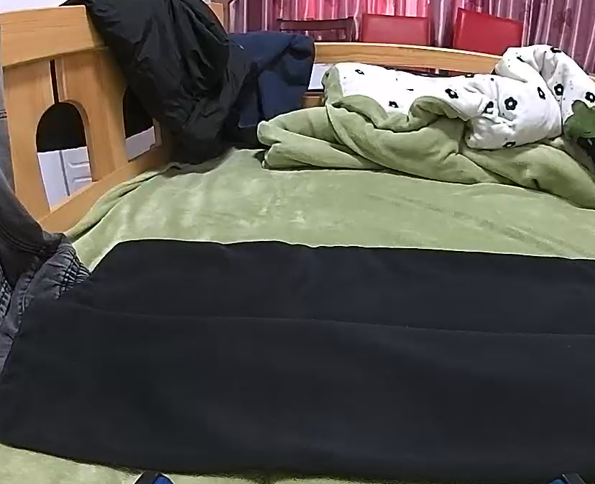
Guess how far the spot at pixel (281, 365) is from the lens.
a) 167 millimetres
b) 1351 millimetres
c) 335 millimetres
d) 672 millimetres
c

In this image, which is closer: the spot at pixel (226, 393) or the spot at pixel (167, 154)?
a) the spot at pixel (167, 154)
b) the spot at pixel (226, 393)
b

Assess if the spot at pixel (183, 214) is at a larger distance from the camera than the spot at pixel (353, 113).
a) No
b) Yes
a

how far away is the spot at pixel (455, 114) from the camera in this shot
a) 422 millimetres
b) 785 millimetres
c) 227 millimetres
b

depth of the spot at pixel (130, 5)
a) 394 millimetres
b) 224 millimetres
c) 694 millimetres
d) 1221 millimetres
c

